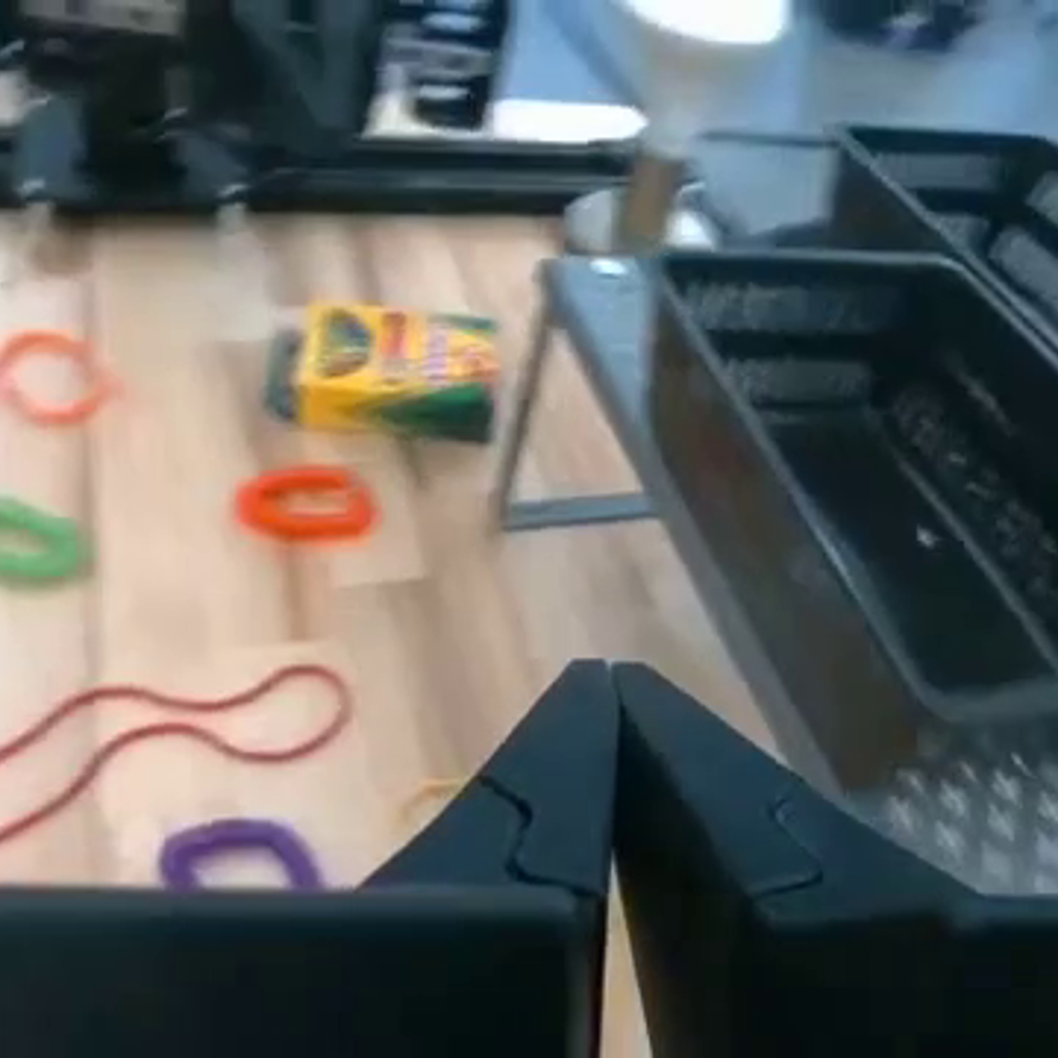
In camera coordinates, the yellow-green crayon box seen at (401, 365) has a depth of 0.473 metres.
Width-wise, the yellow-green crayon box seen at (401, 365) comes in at 0.098 metres.
